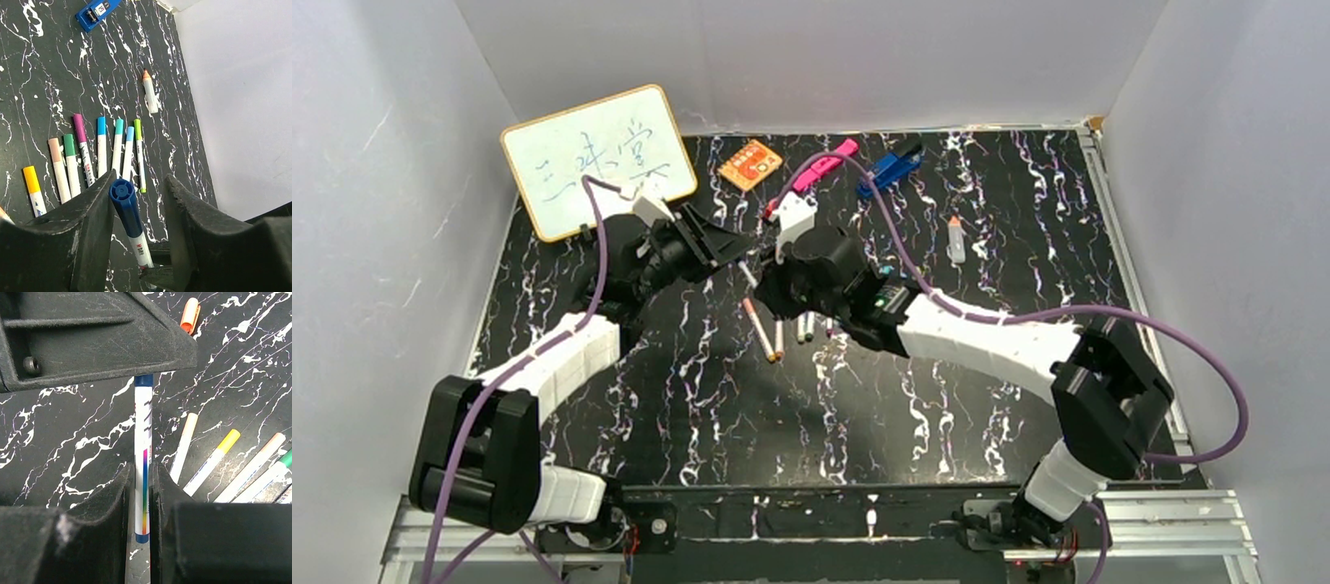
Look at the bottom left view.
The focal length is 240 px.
Prompt: Going by depth from the camera, is pixel (121, 303) the nearer one relative to the thin white pen @ (143, 431)?
Response: yes

Prompt: Tell me the distance from the viewpoint to pixel (79, 385). Answer in centimeters.
Response: 35.9 cm

Prompt: I need to know which is nearer the camera, pixel (55, 341) or pixel (182, 423).
Response: pixel (55, 341)

Prompt: Distance of the loose orange cap @ (190, 314) from the lens? Answer in centimeters.
Response: 31.2 cm

